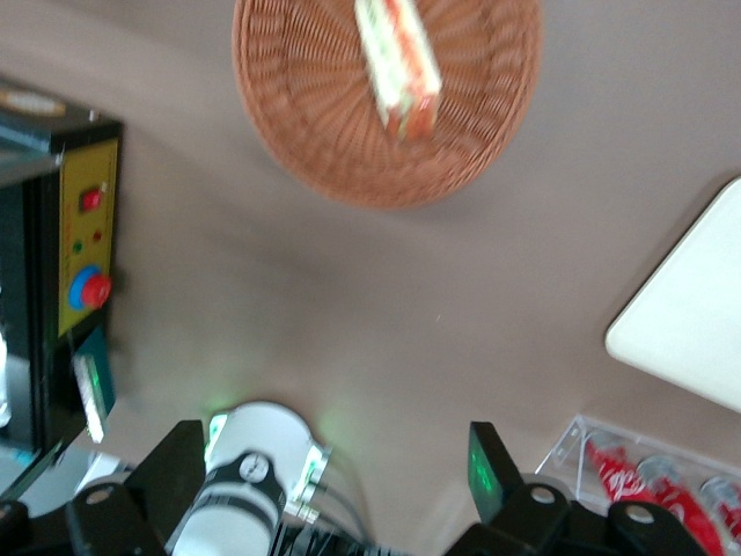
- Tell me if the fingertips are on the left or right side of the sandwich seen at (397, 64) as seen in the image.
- left
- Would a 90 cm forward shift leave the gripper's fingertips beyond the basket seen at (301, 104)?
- yes
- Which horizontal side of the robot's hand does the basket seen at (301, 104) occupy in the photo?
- left
